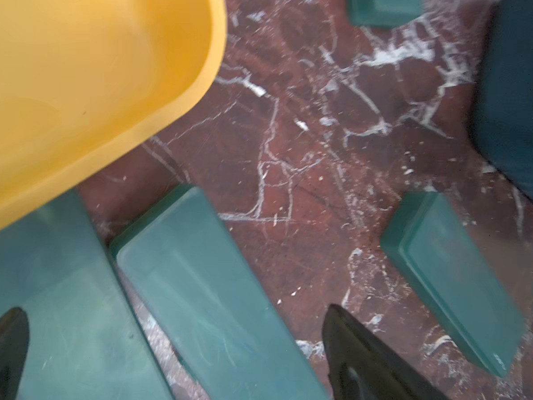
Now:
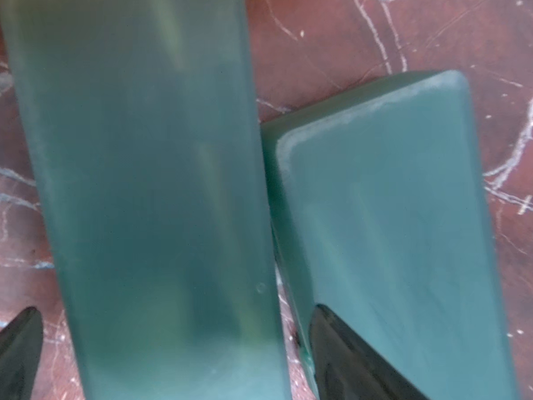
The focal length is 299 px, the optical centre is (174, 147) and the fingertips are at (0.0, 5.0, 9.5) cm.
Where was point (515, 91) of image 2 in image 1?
[248, 164]
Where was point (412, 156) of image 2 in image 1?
[189, 234]
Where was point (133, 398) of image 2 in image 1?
out of view
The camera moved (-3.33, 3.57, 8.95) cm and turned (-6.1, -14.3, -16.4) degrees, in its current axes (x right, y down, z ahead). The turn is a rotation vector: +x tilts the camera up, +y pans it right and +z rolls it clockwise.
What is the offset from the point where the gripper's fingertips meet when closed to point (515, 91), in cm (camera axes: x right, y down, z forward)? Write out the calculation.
Match in image 1: (248, 164)
Lens distortion: small
Corrected for the turn = (248, 164) rotated by (6.1, 14.3, 16.4) degrees = (329, 166)
Parallax in x = 329 - 515 = -186 px
Pixels from centre = 329 - 174 = 155 px
Depth = (focal length · move right - pixels from centre · move ahead) / parallax = (299 · (-3.33) - 155 · 8.95) / (-186) = (-995.67 - 1387.25) / (-186) = -2382.92 / (-186) = 12.8 cm
Right of the camera = (x - centre x) · depth / focal length = (515 - 174) · 12.8 / 299 = 14.6 cm
Down from the camera = (y - centre y) · depth / focal length = (91 - 147) · 12.8 / 299 = -2.4 cm
Offset = (right, down, depth) - fingertips = (14.6, -2.4, 12.8) - (0.0, 5.0, 9.5) = (14.6, -7.4, 3.3) cm
Is that point where the fingertips would close? no
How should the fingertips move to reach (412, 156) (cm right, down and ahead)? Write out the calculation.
Match in image 1: (189, 234)
Lens distortion: small
Corrected for the turn = (189, 234) rotated by (6.1, 14.3, 16.4) degrees = (243, 214)
Parallax in x = 243 - 412 = -169 px
Pixels from centre = 243 - 174 = 69 px
Depth = (focal length · move right - pixels from centre · move ahead) / parallax = (299 · (-3.33) - 69 · 8.95) / (-169) = (-995.67 - 617.55) / (-169) = -1613.22 / (-169) = 9.5 cm
Right of the camera = (x - centre x) · depth / focal length = (412 - 174) · 9.5 / 299 = 7.6 cm
Down from the camera = (y - centre y) · depth / focal length = (156 - 147) · 9.5 / 299 = 0.3 cm
Offset = (right, down, depth) - fingertips = (7.6, 0.3, 9.5) - (0.0, 5.0, 9.5) = (7.6, -4.7, 0.0) cm
Is that point where the fingertips would close? no
